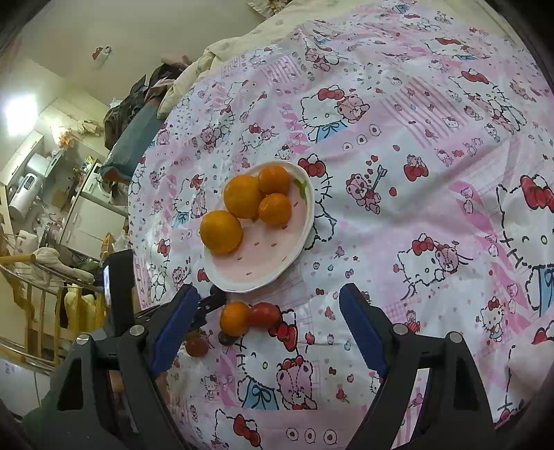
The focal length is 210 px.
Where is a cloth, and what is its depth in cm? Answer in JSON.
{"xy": [433, 181], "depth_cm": 16.7}
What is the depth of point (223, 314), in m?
0.241
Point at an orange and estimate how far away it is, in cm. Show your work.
Location: (220, 227)
Edges: (199, 232), (242, 232)
Size in pixels = 242 - 199 = 43 px
Actual size: about 6.2 cm
Distance from the camera = focal length * actual size / size in pixels = 210 * 6.2 / 43 = 30.3 cm
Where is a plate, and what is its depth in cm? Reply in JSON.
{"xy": [266, 250], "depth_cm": 28.3}
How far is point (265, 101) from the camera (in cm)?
37.8
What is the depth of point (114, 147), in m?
0.510
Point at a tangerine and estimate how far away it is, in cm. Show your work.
Location: (276, 208)
Edges: (258, 209), (291, 209)
Size in pixels = 291 - 258 = 33 px
Actual size: about 4.2 cm
Distance from the camera = focal length * actual size / size in pixels = 210 * 4.2 / 33 = 26.7 cm
